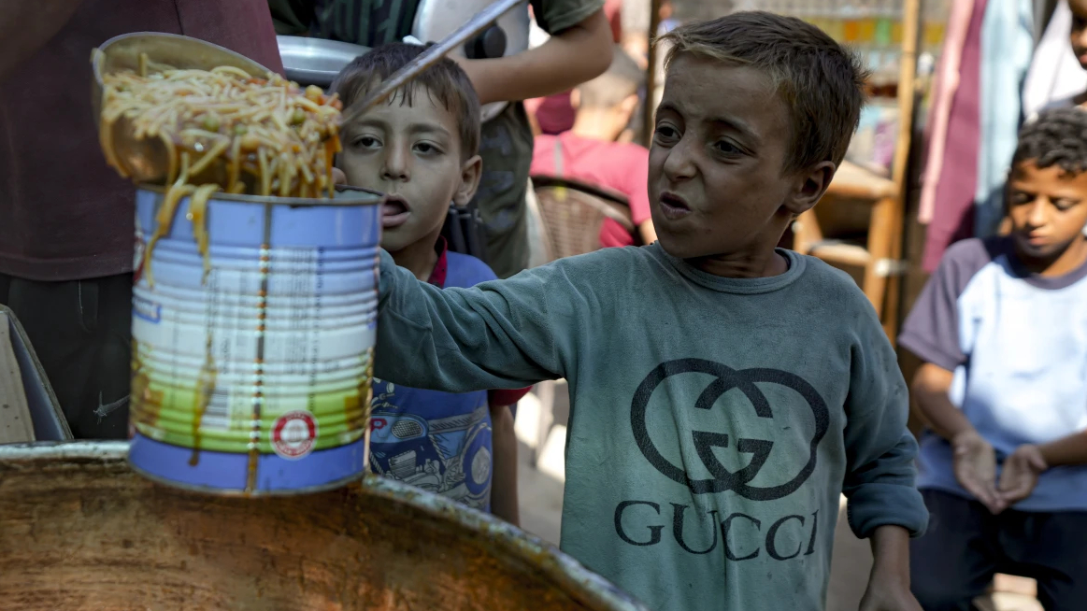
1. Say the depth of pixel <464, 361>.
The depth is 47.5 in.
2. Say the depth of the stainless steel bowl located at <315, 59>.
The depth is 62.6 in.
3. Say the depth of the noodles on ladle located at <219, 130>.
The depth is 37.9 in.
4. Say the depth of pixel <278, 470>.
The depth is 37.1 in.
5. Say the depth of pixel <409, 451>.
The depth is 58.7 in.
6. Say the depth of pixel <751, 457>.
The depth is 49.1 in.
